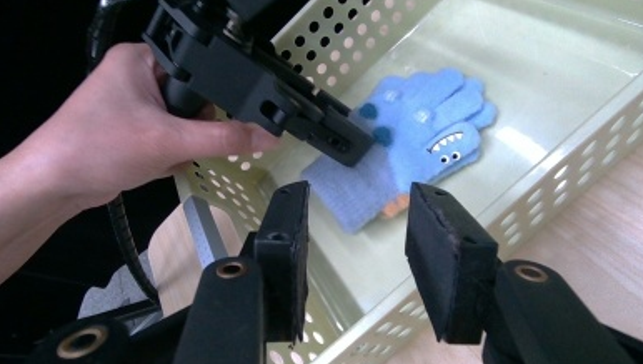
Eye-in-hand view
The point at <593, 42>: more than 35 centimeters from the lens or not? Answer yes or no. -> no
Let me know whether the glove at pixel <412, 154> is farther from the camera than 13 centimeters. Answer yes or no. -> yes
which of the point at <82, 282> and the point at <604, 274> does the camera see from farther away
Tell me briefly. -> The point at <82, 282> is the more distant one.
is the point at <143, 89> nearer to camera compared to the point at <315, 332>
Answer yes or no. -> yes
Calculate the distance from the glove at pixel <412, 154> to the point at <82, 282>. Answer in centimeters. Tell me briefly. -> Straight line: 132.2 centimeters.
